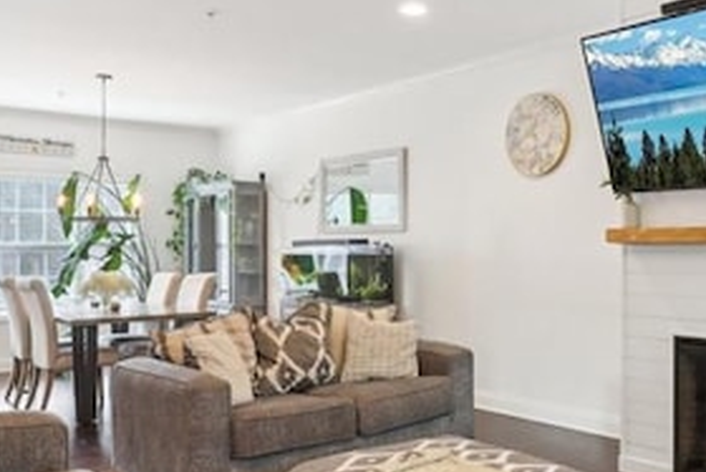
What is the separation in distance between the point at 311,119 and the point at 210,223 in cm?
173

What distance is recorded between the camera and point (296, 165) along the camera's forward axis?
781 cm

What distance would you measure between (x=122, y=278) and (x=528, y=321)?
3.14 metres

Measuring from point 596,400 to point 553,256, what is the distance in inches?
40.0

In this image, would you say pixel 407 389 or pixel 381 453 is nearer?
pixel 381 453

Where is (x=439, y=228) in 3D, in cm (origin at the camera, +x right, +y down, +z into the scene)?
(73, -6, 608)

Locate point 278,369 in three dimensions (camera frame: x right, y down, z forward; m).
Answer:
(-0.36, 0.69, 3.97)

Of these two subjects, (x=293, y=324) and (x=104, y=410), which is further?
(x=104, y=410)

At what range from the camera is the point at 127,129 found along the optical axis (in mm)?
8659

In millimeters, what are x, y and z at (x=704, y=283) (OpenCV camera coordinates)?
(1781, 241, 3599)

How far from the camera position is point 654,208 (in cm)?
387

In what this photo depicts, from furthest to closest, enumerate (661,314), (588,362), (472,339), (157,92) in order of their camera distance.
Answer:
1. (157,92)
2. (472,339)
3. (588,362)
4. (661,314)

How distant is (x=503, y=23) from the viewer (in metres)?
4.72

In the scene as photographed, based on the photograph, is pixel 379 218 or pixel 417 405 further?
pixel 379 218

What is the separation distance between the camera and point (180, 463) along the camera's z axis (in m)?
3.44

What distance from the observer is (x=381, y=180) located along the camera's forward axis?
667 cm

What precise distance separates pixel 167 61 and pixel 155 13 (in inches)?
46.4

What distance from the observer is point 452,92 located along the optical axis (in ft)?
19.5

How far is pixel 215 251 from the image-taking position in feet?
27.7

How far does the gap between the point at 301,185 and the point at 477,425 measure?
346 cm

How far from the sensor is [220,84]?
6630 millimetres

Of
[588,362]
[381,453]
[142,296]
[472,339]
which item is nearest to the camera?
[381,453]

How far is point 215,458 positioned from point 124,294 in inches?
120
